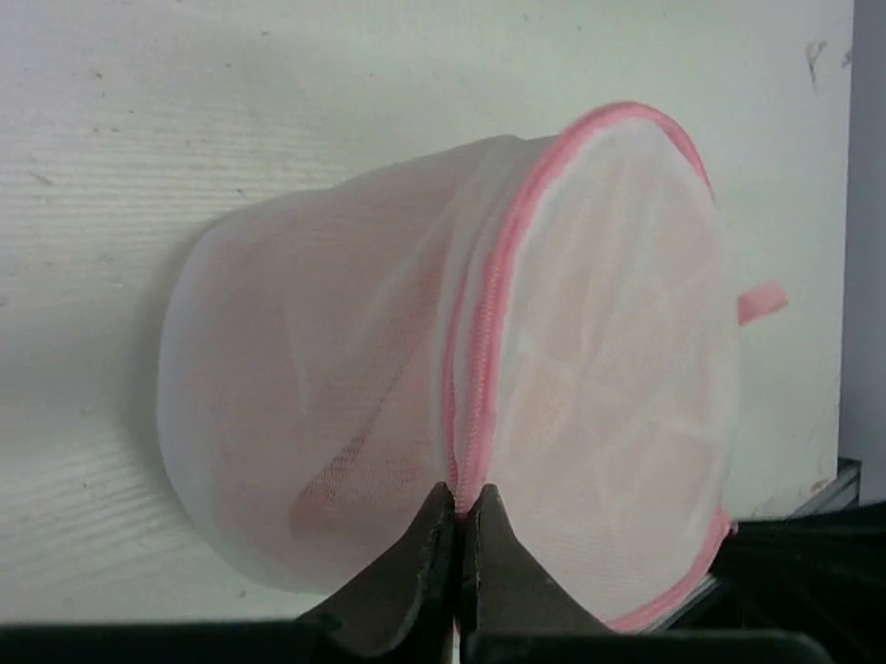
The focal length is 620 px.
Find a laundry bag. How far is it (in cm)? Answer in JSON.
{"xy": [347, 362], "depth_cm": 19.5}
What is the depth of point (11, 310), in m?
0.199
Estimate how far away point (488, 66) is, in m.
0.315
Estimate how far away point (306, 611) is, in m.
0.073
